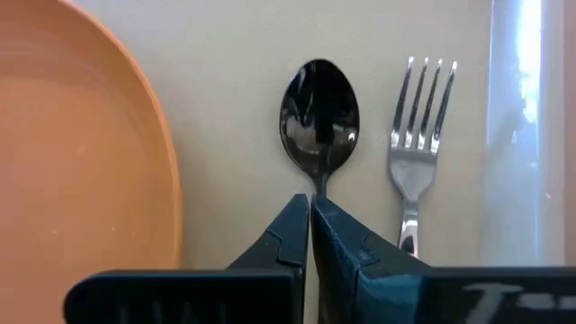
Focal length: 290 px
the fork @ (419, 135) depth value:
154 mm.
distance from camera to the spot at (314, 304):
141 mm.
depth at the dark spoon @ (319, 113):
149 mm.
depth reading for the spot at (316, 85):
150 mm.
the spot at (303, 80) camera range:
150 mm.
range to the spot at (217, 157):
159 mm.
